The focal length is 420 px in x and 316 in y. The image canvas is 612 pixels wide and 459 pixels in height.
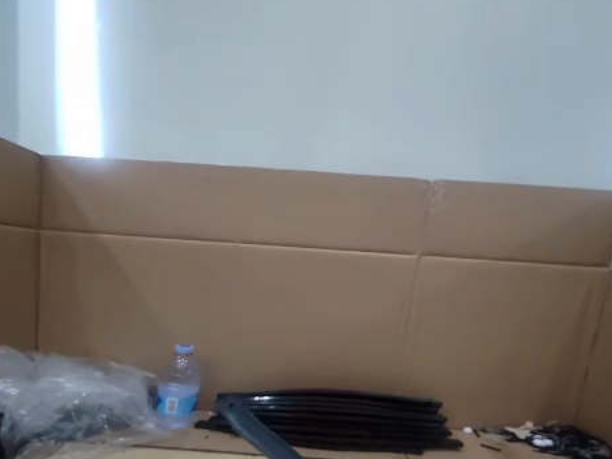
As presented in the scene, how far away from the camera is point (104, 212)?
0.82 m

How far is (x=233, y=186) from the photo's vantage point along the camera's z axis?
0.82m

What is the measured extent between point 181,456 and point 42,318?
476mm

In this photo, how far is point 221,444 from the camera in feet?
2.00

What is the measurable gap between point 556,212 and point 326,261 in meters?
0.44

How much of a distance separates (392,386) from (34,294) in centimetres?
75.1

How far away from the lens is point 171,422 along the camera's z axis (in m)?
0.65

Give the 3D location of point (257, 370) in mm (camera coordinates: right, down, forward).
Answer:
(-95, 362, 770)

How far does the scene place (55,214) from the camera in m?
0.82

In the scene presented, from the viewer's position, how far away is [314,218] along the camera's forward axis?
0.81m

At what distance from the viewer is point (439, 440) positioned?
66.3 centimetres

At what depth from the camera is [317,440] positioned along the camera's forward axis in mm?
639

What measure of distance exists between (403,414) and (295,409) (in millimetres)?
202

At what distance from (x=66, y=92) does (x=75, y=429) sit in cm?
93.2

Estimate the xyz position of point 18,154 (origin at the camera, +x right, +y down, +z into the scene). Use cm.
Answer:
(-48.5, -16.1, 77.6)

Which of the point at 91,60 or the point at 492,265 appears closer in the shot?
the point at 492,265

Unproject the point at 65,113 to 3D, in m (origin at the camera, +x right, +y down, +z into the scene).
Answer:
(-0.528, -0.324, 1.038)

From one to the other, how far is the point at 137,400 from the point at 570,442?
2.602 feet

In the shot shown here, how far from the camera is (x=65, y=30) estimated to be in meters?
1.06
